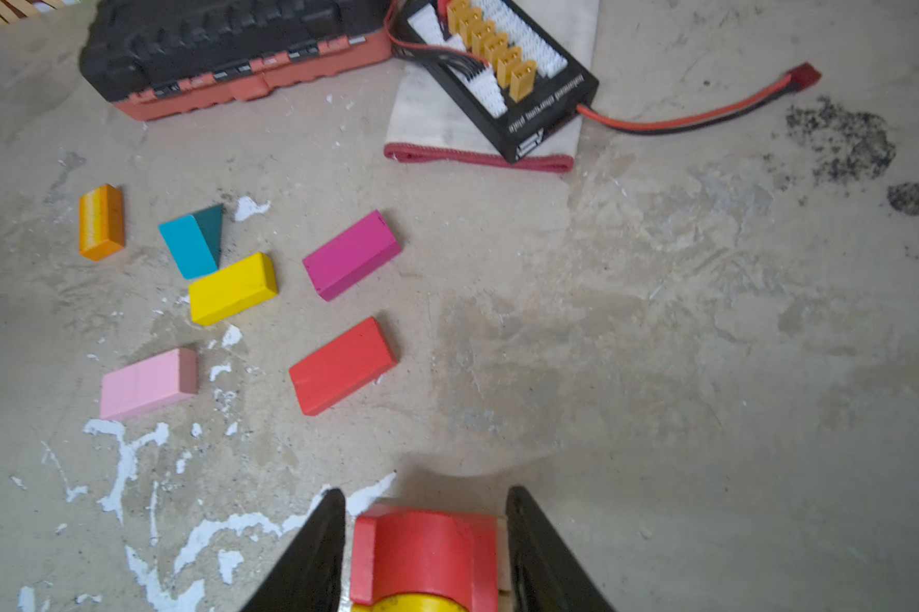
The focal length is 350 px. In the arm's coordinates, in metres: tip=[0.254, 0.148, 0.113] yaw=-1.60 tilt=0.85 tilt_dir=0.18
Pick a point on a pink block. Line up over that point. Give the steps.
Pink block: at (158, 381)
Where the gripper would land: (461, 480)
Offset right in the image ≈ -0.193 m
Offset up in the image ≈ 0.054 m
Image right, in the arm's axes = (cos(yaw), sin(yaw)) = (cos(-1.60), sin(-1.60)) = (-0.029, -1.000)
Image up, in the arm's axes = (-sin(yaw), cos(yaw)) = (1.000, -0.029)
Move = offset right · image right + offset up · image up = -0.193 · (-0.029, -1.000) + 0.054 · (1.000, -0.029) = (0.060, 0.191) m
Target = tip + move = (0.254, 0.148) + (0.060, 0.191) = (0.314, 0.339) m
Length of the move = √(0.060² + 0.191²) = 0.200 m
Lined up before the move (within 0.02 m)? 0.200 ≥ 0.02, so no
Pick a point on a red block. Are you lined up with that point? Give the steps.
Red block: at (355, 357)
Where the gripper would land: (461, 480)
Offset right in the image ≈ -0.057 m
Offset up in the image ≈ 0.062 m
Image right, in the arm's axes = (cos(yaw), sin(yaw)) = (cos(-1.60), sin(-1.60)) = (-0.029, -1.000)
Image up, in the arm's axes = (-sin(yaw), cos(yaw)) = (1.000, -0.029)
Move = offset right · image right + offset up · image up = -0.057 · (-0.029, -1.000) + 0.062 · (1.000, -0.029) = (0.064, 0.055) m
Target = tip + move = (0.254, 0.148) + (0.064, 0.055) = (0.318, 0.203) m
Length of the move = √(0.064² + 0.055²) = 0.084 m
Lined up (within 0.02 m)? 0.084 ≥ 0.02, so no
